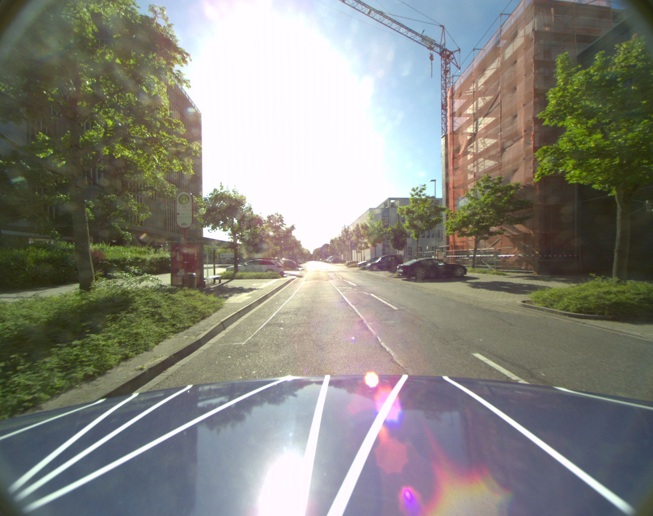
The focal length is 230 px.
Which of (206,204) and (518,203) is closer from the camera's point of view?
(206,204)

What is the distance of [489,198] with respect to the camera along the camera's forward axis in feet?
54.0

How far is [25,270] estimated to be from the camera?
10.1 meters

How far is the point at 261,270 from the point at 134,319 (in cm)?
1457

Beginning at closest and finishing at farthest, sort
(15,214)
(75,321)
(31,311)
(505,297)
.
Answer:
(75,321) < (31,311) < (505,297) < (15,214)

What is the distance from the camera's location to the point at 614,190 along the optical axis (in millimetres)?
5979

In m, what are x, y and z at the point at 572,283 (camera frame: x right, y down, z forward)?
(12.88, 1.18, 12.09)

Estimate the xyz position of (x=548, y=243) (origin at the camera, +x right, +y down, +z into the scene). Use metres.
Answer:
(15.44, -1.21, 16.03)

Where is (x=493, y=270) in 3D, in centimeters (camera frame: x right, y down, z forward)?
(1426, 82, 1970)

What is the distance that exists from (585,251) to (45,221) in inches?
1431

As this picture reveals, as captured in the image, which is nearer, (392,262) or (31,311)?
(31,311)

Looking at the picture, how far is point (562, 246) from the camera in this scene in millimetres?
16157

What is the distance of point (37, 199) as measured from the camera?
13717 mm

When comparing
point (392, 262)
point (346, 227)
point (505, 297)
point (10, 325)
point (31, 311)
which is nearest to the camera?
point (10, 325)

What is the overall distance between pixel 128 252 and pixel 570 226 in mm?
33075

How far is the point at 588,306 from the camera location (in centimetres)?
567

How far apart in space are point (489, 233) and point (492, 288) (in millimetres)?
9157

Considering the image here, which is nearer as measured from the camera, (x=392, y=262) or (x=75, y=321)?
(x=75, y=321)

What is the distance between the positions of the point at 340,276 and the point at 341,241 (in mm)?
30819

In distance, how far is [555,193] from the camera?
52.9 ft

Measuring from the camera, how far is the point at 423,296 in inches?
380

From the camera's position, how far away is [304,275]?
21.8m

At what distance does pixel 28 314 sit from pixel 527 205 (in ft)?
73.4
